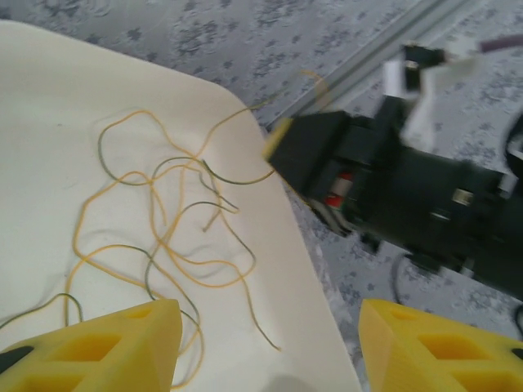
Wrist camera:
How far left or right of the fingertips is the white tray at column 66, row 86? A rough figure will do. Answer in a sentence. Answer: The horizontal offset in the image from the tool tip to the white tray at column 66, row 86 is 0.16 metres left.
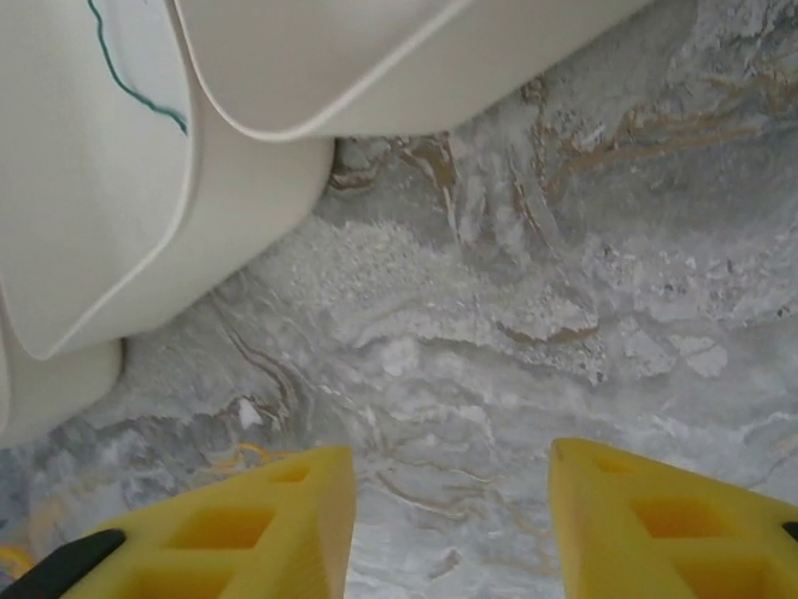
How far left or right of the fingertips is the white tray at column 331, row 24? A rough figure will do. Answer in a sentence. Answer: The horizontal offset in the image from the tool tip to the white tray at column 331, row 24 is 0.05 metres left.
